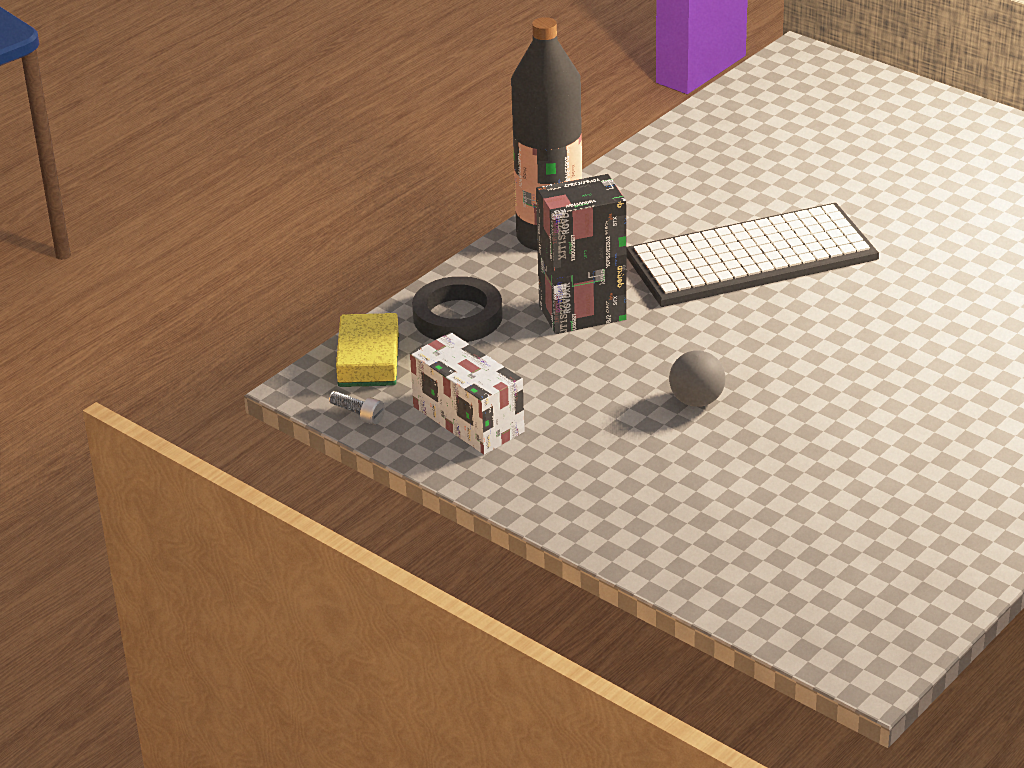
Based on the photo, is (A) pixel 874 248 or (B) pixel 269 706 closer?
(B) pixel 269 706

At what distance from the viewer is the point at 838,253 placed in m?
3.043

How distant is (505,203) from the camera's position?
451.3cm

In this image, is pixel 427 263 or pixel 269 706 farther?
pixel 427 263

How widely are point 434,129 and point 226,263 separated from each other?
0.597m

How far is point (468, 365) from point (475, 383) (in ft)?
0.120

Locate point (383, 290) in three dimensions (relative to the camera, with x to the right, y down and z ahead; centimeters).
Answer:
(-23.2, -16.9, 428.9)

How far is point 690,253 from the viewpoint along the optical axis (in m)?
3.054

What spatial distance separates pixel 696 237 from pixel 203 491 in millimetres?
825

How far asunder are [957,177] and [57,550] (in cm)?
151.6

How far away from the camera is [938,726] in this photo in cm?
336.1

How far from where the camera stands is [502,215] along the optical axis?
14.697ft

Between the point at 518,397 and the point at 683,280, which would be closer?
the point at 518,397

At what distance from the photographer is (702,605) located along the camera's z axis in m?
2.536

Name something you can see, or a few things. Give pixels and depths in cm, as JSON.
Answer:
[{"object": "bolt", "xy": [365, 409], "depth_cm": 279.2}]

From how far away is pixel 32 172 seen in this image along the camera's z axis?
465.7 centimetres

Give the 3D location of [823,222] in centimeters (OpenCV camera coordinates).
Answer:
(40.8, -21.1, 310.5)

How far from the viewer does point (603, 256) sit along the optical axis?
2.900m
